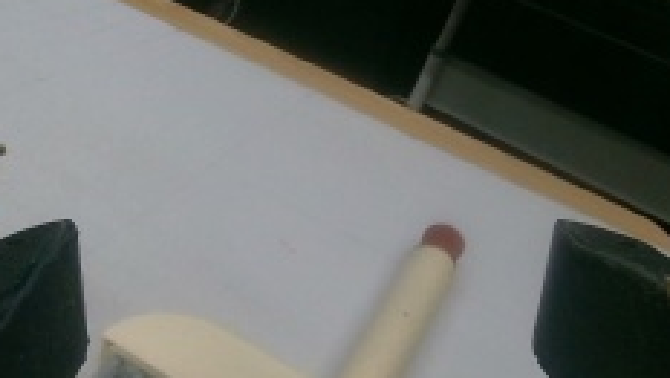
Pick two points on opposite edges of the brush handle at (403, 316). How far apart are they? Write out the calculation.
Actual size: about 2.3 cm
Endpoints: (380, 303), (425, 329)
Size in the image = sqrt((425 - 380)^2 + (329 - 303)^2) = 52 px
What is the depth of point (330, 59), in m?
1.898
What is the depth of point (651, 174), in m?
1.546
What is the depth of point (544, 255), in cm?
36.8
